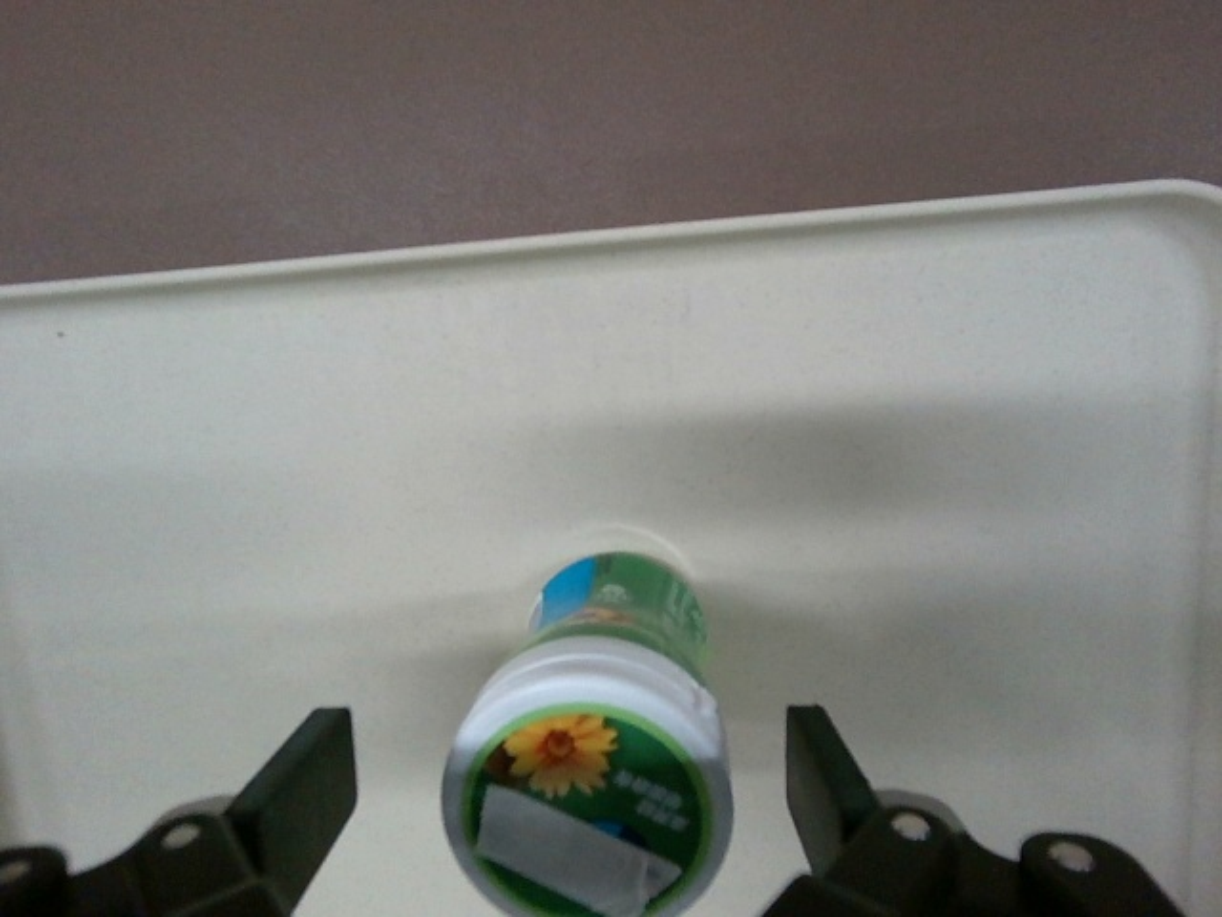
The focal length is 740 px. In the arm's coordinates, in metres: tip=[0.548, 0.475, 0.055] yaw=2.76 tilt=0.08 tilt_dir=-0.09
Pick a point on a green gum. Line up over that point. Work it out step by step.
Green gum: pixel (594, 755)
Spot straight below the gripper: (573, 712)
Error right in the image: about 0.007 m
Error up in the image: about 0.002 m
Image right, in the arm's axes = (cos(yaw), sin(yaw)) = (cos(2.76), sin(2.76)) = (-0.928, 0.372)
Image up, in the arm's axes = (-sin(yaw), cos(yaw)) = (-0.372, -0.928)
Move = error right * image right + error up * image up = 0.007 * (-0.928, 0.372) + 0.002 * (-0.372, -0.928) = (-0.007, 0.001) m
Target = tip + move = (0.548, 0.475) + (-0.007, 0.001) = (0.541, 0.476) m
Length of the move = sqrt((-0.007)^2 + 0.001^2) = 0.007 m
Lined up already (within 0.02 m)? 0.007 < 0.02, so yes
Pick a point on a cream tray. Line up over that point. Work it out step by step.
Cream tray: pixel (344, 438)
Spot straight below the gripper: (573, 712)
Error right in the image: about -0.074 m
Error up in the image: about 0.051 m
Image right, in the arm's axes = (cos(yaw), sin(yaw)) = (cos(2.76), sin(2.76)) = (-0.928, 0.372)
Image up, in the arm's axes = (-sin(yaw), cos(yaw)) = (-0.372, -0.928)
Move = error right * image right + error up * image up = -0.074 * (-0.928, 0.372) + 0.051 * (-0.372, -0.928) = (0.050, -0.075) m
Target = tip + move = (0.548, 0.475) + (0.050, -0.075) = (0.598, 0.400) m
Length of the move = sqrt(0.050^2 + (-0.075)^2) = 0.090 m
Lined up already (within 0.02 m)? 0.090 >= 0.02, so no
